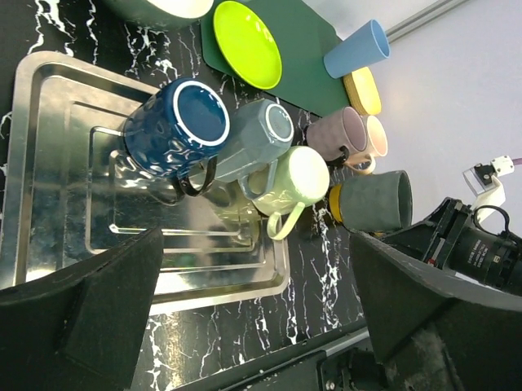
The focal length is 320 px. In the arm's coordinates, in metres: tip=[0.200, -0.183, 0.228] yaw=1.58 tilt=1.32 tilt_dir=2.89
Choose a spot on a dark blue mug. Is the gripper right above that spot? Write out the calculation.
Dark blue mug: at (178, 129)
Spot straight below the gripper: (91, 273)
Gap right in the image ≈ 0.025 m
Gap up in the image ≈ 0.130 m
Image right, in the arm's axes = (cos(yaw), sin(yaw)) = (cos(1.58), sin(1.58)) = (-0.009, 1.000)
Image up, in the arm's axes = (-sin(yaw), cos(yaw)) = (-1.000, -0.009)
Move = gap right × image right + gap up × image up = 0.025 × (-0.009, 1.000) + 0.130 × (-1.000, -0.009) = (-0.130, 0.024) m
New position = tip + move = (0.200, -0.183) + (-0.130, 0.024) = (0.070, -0.159) m
Distance to move = √((-0.130)² + 0.024²) = 0.132 m
Lined up (within 0.02 m)? 0.132 ≥ 0.02, so no
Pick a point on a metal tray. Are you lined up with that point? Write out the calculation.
Metal tray: at (78, 195)
Spot straight below the gripper: (91, 273)
Gap right in the image ≈ -0.025 m
Gap up in the image ≈ 0.070 m
Image right, in the arm's axes = (cos(yaw), sin(yaw)) = (cos(1.58), sin(1.58)) = (-0.009, 1.000)
Image up, in the arm's axes = (-sin(yaw), cos(yaw)) = (-1.000, -0.009)
Move = gap right × image right + gap up × image up = -0.025 × (-0.009, 1.000) + 0.070 × (-1.000, -0.009) = (-0.070, -0.026) m
New position = tip + move = (0.200, -0.183) + (-0.070, -0.026) = (0.130, -0.209) m
Distance to move = √((-0.070)² + (-0.026)²) = 0.075 m
Lined up (within 0.02 m)? 0.075 ≥ 0.02, so no
